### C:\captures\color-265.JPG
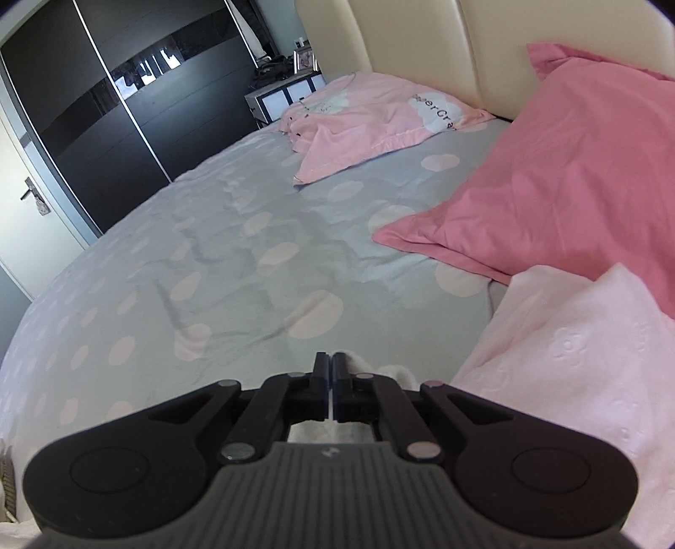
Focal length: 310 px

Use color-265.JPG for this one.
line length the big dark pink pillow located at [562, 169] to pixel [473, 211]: 12.0 centimetres.
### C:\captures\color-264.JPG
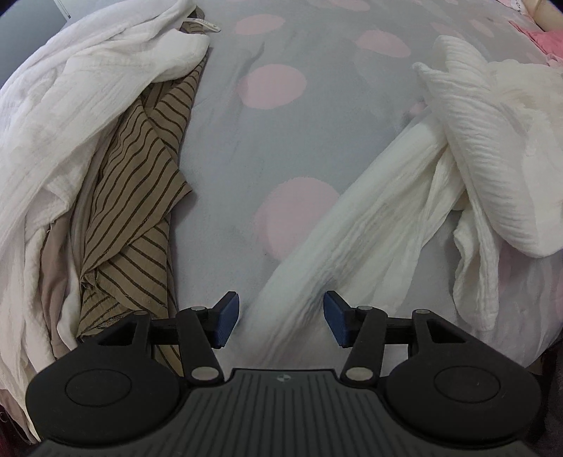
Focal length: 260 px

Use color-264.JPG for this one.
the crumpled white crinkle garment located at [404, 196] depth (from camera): 16.8 centimetres.
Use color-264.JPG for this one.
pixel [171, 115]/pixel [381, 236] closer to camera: Pixel [381, 236].
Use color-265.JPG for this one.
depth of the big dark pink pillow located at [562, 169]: 23.9 centimetres.
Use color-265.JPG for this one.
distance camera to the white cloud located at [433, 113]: 59.7 centimetres.
